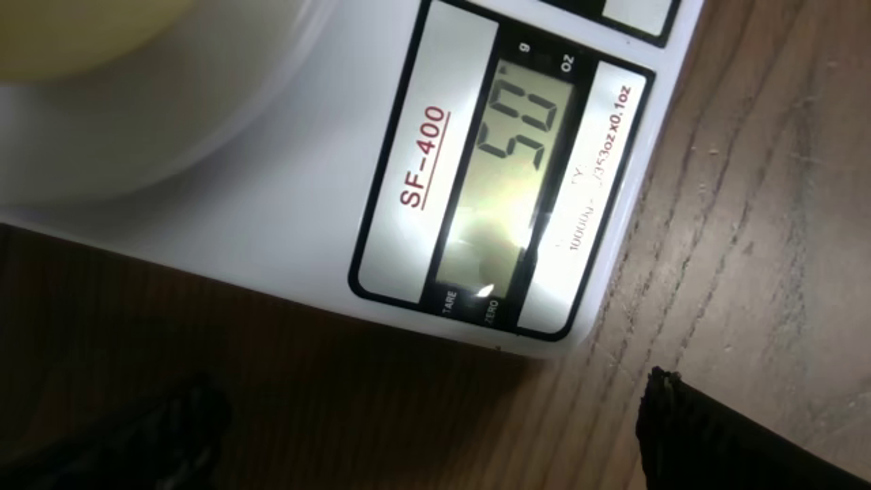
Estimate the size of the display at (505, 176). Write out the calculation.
Real size ≈ 5.2 cm
Edge pixels: (472, 291), (536, 72)
Size in the image = √((536 - 472)² + (291 - 72)²) = 228 px
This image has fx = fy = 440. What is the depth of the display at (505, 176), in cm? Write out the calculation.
Depth = focal length · real size / size in the image = 440 · 5.2 / 228 = 10.0 cm
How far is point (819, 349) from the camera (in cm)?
12.9
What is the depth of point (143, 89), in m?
0.080
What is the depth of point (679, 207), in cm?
12.2
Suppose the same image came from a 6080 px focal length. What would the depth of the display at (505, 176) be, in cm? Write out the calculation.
Depth = focal length · real size / size in the image = 6080 · 5.2 / 228 = 138.7 cm
